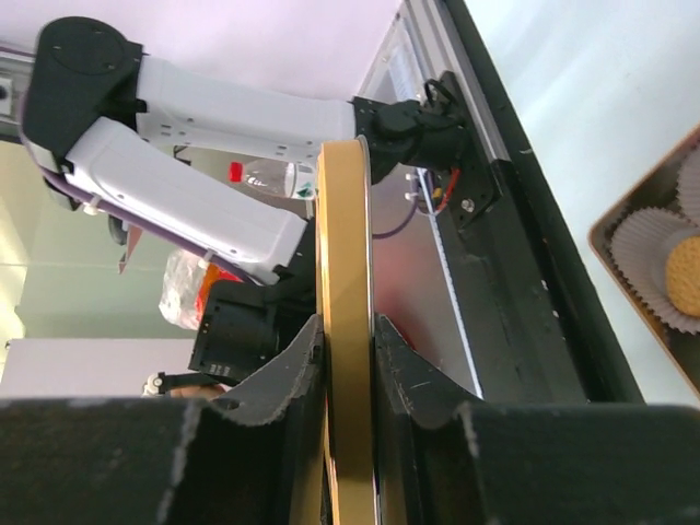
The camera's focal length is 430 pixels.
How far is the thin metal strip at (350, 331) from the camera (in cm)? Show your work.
Physical span: about 1.0 cm
Edge pixels: (325, 333), (371, 331)
Span in pixels = sqrt((371 - 325)^2 + (333 - 331)^2) = 46 px
Depth = focal length * physical span / span in pixels = 430 * 1.0 / 46 = 9.3 cm
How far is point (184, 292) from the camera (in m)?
1.238
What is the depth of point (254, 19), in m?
0.644
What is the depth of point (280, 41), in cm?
68.2
